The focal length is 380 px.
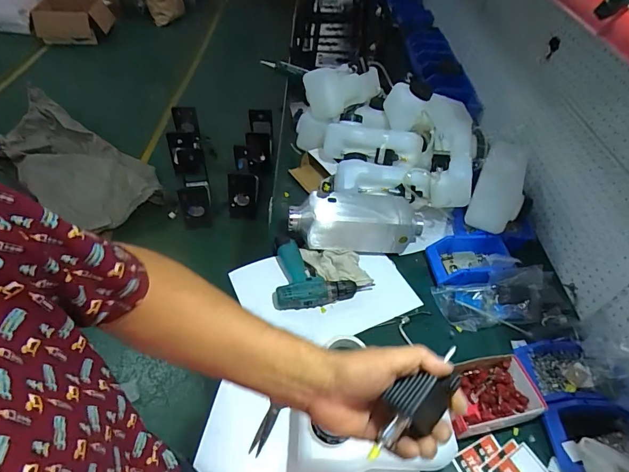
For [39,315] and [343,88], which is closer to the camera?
[39,315]

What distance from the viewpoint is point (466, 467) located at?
2.244 feet

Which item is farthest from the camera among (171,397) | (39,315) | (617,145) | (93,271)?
(171,397)

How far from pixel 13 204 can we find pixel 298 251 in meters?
0.710

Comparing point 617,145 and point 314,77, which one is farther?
point 314,77

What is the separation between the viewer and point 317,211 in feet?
3.023

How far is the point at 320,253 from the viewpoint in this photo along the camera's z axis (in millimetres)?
956

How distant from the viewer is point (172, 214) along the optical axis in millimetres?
1872

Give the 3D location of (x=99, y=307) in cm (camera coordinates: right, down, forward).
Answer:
(-19.0, 6.3, 33.2)

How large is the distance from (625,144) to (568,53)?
1.094ft

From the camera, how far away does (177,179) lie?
205.2 centimetres

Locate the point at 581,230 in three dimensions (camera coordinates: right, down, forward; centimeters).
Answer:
(65.9, -1.4, 94.9)

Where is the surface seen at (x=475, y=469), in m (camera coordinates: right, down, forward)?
(0.287, 0.416, 0.684)

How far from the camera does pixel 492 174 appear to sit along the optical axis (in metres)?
0.993

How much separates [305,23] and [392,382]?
1874 mm

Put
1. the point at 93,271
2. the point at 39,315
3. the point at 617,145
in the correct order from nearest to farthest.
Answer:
the point at 39,315, the point at 93,271, the point at 617,145

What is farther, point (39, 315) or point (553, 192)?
point (553, 192)

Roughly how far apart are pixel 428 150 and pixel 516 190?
0.242m

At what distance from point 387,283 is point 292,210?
0.294m

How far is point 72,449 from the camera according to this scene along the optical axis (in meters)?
0.240

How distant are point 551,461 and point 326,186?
0.692 meters

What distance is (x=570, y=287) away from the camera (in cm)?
91.5

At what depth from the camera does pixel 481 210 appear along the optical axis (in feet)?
3.237
